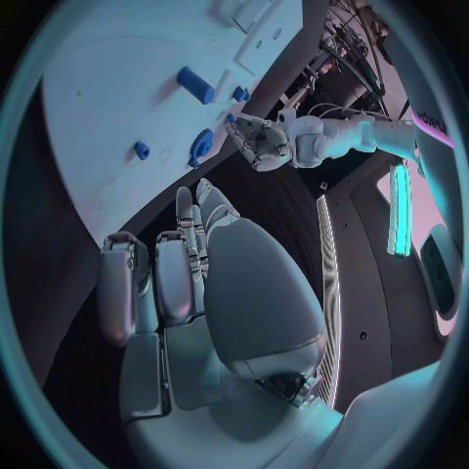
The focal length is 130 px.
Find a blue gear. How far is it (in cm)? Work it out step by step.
Position in the image: (204, 141)
Opposite edges: (189, 164), (211, 131)
Apparent size = sqrt((211 - 189)^2 + (164 - 131)^2) = 40 px
Real size ≈ 7.8 cm
Distance from the camera = focal length * real size / apparent size = 130 * 7.8 / 40 = 25.4 cm
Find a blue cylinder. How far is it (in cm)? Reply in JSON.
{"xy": [204, 93], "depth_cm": 9.1}
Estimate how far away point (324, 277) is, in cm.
157.2
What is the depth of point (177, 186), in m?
0.336
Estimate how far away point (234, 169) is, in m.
1.013
